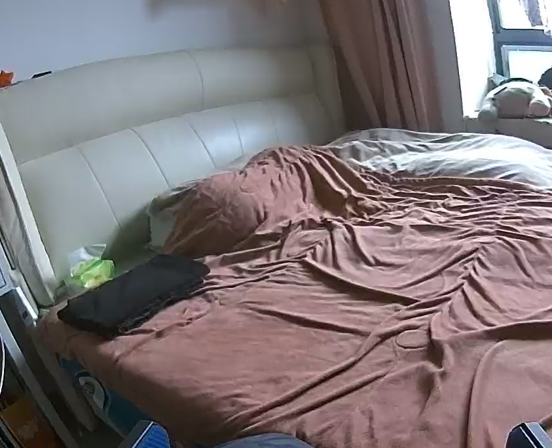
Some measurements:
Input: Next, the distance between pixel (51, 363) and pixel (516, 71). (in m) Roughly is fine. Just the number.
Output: 2.8
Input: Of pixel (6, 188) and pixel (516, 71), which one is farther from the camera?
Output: pixel (516, 71)
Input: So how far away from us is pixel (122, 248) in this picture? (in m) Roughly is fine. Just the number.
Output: 1.3
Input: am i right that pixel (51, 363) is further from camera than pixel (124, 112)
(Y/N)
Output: N
